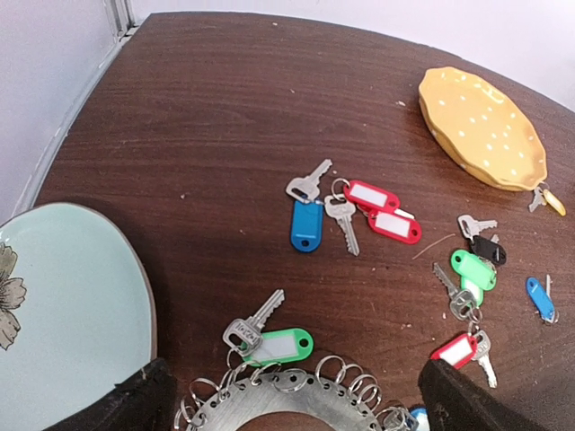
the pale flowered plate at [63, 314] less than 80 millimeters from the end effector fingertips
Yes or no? No.
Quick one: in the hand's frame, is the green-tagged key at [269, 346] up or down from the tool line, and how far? Down 66 millimeters.
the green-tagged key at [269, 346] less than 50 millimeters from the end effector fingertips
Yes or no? No.
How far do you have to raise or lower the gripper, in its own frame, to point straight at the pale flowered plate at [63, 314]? Down 44 millimeters.
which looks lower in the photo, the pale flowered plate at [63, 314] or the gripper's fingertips The gripper's fingertips.
